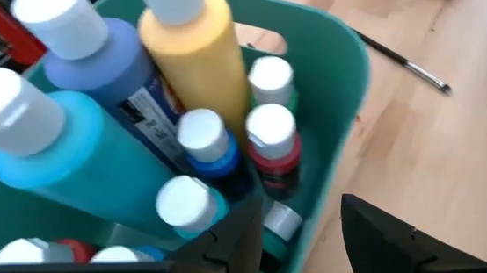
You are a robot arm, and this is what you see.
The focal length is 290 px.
If the gripper is at the image centre, which way, right or left, must it move in the image to reach the teal bin at (326,54)?
right

To keep clear of the white cap at (65,22), should the operator jog the gripper to the right or left, as seen in the camera image?
right

Suppose the image is cut down the middle and the two halves trade places. Would the white cap at (65,22) then sit in the left-hand half?
no

Suppose the arm on whichever side of the frame is closer handles the teal bin at (326,54). Is that the left-side arm?
no

